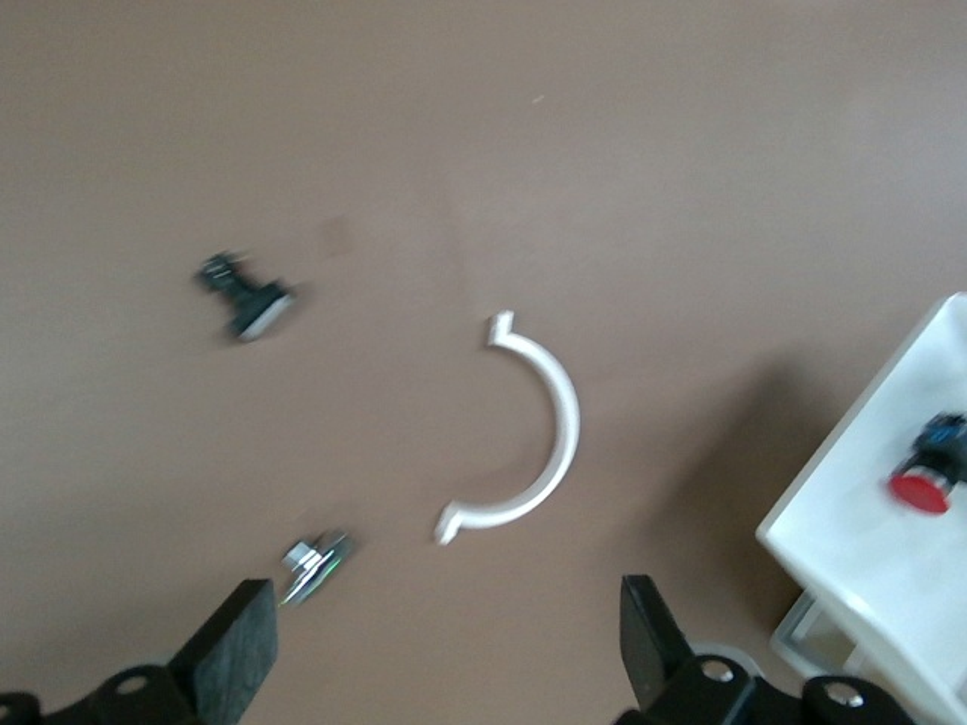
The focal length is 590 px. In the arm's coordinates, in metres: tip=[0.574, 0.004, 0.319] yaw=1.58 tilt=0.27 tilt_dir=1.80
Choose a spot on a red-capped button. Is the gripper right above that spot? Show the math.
Red-capped button: pixel (922, 491)
Where the gripper would land: (374, 435)
Error right in the picture ≈ 0.370 m
Error up in the picture ≈ -0.039 m
Picture right, in the arm's axes = (cos(yaw), sin(yaw)) = (cos(1.58), sin(1.58)) = (-0.009, 1.000)
Picture up, in the arm's axes = (-sin(yaw), cos(yaw)) = (-1.000, -0.009)
Move = error right × picture right + error up × picture up = 0.370 × (-0.009, 1.000) + (-0.039) × (-1.000, -0.009) = (0.036, 0.370) m
New position = tip + move = (0.574, 0.004) + (0.036, 0.370) = (0.610, 0.374) m
Distance to move = √(0.036² + 0.370²) = 0.372 m
Lined up (within 0.02 m)? 0.372 ≥ 0.02, so no
